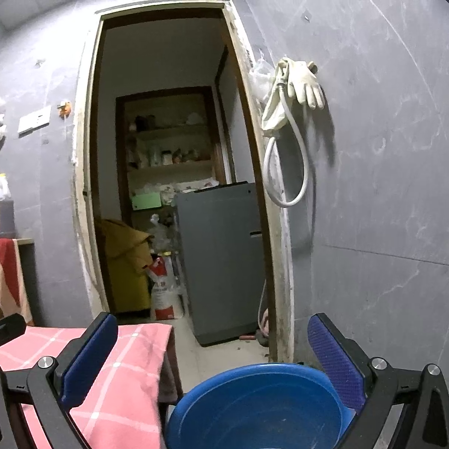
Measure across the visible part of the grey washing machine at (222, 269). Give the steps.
Actual size ≈ 83.3 cm
Edge pixels: (213, 187), (230, 338)
Size in pixels = √((230 − 213)² + (338 − 187)²) = 152 px
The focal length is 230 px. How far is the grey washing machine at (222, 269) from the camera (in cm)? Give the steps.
Depth = focal length × actual size ÷ size in pixels = 230 × 83.3 ÷ 152 = 126.0 cm
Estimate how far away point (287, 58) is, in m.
0.550
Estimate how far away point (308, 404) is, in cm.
31.2
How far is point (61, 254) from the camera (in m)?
0.714
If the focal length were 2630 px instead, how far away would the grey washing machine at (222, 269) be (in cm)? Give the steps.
Depth = focal length × actual size ÷ size in pixels = 2630 × 83.3 ÷ 152 = 1441.3 cm
